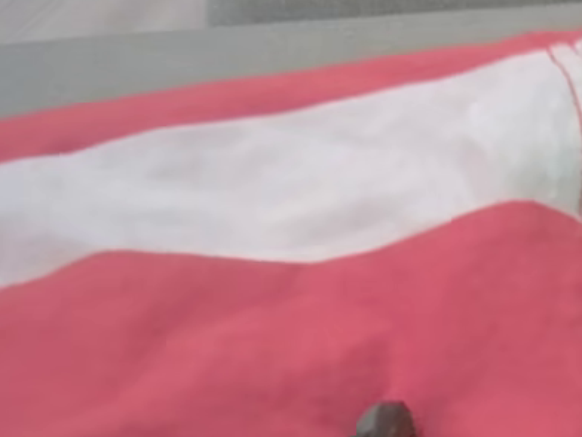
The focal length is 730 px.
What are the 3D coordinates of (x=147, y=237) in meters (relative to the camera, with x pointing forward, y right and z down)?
(0.143, -0.024, 0.004)

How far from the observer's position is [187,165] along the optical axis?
0.513 feet

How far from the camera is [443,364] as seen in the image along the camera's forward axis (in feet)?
0.343

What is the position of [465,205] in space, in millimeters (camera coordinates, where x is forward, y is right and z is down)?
(123, 28, -3)

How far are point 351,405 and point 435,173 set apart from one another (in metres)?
0.046

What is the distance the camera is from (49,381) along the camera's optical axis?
0.402ft

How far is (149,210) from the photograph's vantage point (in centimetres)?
14.9

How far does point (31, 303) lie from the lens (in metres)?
0.137

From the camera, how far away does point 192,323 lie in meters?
0.124

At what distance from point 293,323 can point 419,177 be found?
0.114ft

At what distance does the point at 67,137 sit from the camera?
0.181m

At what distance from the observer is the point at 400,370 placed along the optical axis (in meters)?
0.107

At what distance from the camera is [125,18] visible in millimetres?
1339

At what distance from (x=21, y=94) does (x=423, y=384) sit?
180 mm

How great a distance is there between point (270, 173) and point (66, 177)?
0.131 ft

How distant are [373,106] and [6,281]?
71 mm

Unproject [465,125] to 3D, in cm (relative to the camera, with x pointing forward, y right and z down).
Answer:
(13.5, 3.0, -1.7)

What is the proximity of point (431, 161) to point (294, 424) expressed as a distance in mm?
54
